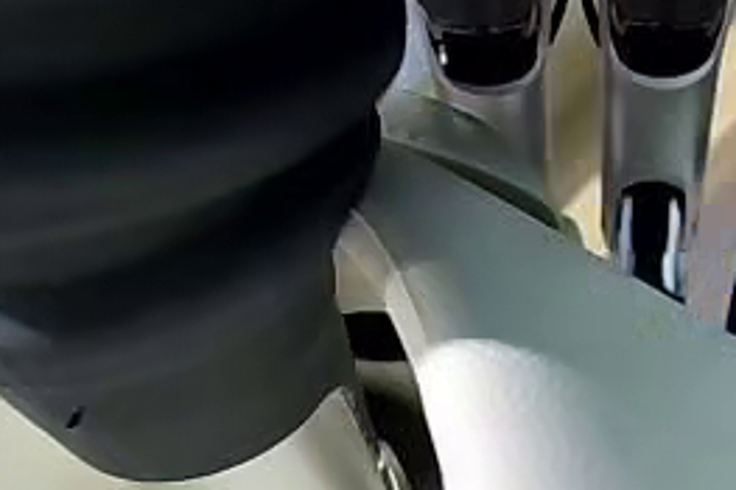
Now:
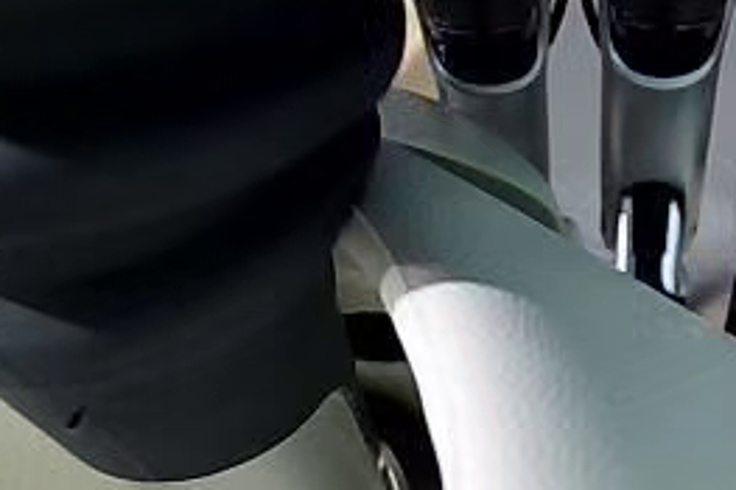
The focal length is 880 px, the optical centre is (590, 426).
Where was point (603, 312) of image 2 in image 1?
on the gripper
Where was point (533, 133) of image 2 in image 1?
on the gripper
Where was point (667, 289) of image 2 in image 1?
on the gripper
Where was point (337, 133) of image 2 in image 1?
on the gripper
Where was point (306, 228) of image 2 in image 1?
on the gripper
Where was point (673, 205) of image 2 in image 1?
on the gripper
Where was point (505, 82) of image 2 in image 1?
on the gripper
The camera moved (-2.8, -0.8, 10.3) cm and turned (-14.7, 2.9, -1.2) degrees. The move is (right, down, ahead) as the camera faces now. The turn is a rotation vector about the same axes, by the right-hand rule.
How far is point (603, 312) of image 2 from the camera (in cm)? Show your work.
In image 1: it moves with the camera, so can't triangulate
Estimated depth ≈ 7.5 cm
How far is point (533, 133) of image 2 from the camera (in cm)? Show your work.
In image 1: it moves with the camera, so can't triangulate
Estimated depth ≈ 13.8 cm
